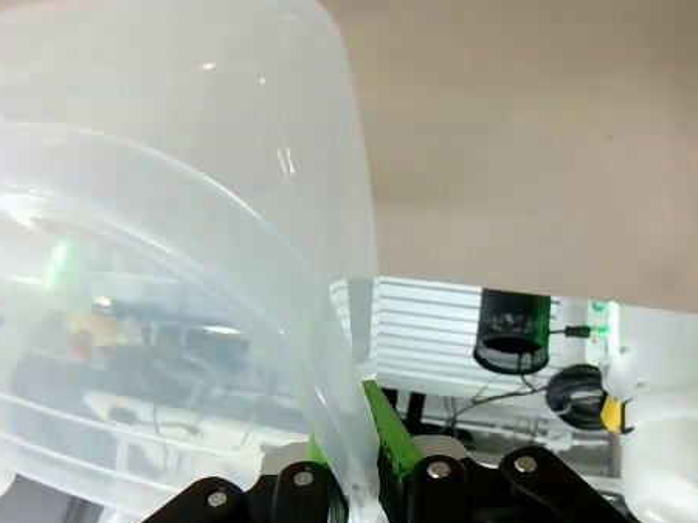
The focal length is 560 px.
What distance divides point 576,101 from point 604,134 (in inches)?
1.04

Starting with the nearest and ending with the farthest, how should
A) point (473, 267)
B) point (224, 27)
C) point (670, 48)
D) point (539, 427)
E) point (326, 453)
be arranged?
point (326, 453) < point (670, 48) < point (224, 27) < point (473, 267) < point (539, 427)

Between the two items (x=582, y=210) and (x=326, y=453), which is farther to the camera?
(x=582, y=210)

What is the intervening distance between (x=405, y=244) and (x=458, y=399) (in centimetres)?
55.7

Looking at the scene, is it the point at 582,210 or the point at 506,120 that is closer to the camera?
the point at 506,120

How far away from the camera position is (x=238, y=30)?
26.0 cm

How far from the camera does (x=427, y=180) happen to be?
334 mm

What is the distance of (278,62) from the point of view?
266mm

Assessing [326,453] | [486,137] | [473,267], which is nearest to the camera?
[326,453]

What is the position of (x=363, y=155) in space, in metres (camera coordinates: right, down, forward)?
(0.009, -0.061, 0.323)

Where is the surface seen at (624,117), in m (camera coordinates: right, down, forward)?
(0.143, -0.076, 0.263)

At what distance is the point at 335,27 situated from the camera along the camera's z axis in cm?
26.4

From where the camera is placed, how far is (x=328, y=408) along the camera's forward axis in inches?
4.57

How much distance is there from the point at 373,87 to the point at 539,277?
180mm

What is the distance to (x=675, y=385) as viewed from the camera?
43.5cm

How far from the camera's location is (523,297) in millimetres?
562

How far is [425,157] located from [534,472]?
235 millimetres

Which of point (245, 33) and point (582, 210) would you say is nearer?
point (245, 33)

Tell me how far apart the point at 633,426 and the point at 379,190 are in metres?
0.320

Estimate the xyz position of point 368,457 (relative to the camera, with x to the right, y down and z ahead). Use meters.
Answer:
(0.004, 0.044, 0.123)

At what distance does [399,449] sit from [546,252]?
10.48 inches

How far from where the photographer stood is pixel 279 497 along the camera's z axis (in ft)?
0.346

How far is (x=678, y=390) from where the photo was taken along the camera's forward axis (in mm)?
431
